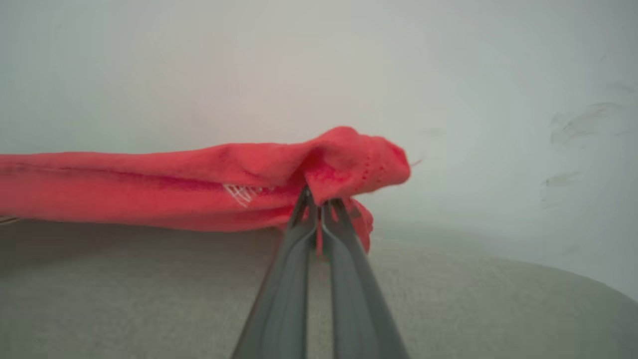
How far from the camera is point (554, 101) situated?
0.30 metres

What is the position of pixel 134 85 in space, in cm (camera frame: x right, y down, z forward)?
(-29.8, -15.0, 39.0)

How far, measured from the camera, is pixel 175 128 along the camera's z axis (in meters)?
0.42

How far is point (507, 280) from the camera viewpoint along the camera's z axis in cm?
23.5

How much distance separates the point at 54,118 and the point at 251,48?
454 millimetres

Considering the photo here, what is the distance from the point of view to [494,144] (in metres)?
0.35

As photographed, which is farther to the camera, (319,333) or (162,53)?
(162,53)

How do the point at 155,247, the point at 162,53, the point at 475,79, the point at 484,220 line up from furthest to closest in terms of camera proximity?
1. the point at 484,220
2. the point at 162,53
3. the point at 475,79
4. the point at 155,247

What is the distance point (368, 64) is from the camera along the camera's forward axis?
0.32 metres

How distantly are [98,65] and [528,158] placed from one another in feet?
2.26

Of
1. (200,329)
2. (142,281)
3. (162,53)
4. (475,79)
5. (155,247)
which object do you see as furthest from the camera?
(162,53)

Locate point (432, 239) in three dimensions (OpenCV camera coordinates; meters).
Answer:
(0.227, 0.123, 0.475)

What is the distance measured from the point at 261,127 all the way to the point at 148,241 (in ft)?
0.75

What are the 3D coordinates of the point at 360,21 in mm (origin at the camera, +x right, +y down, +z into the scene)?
(53, -189, 293)

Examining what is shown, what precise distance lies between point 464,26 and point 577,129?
222 mm

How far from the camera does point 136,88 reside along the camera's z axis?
0.39 meters

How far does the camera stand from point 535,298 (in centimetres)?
21.7

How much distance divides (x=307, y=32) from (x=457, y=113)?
23.0 cm

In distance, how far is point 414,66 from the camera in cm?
31.1

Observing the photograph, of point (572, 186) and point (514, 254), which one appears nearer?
point (572, 186)

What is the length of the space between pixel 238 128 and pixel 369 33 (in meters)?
0.24

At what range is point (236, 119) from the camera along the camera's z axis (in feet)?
1.29

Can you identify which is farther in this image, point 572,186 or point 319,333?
point 572,186
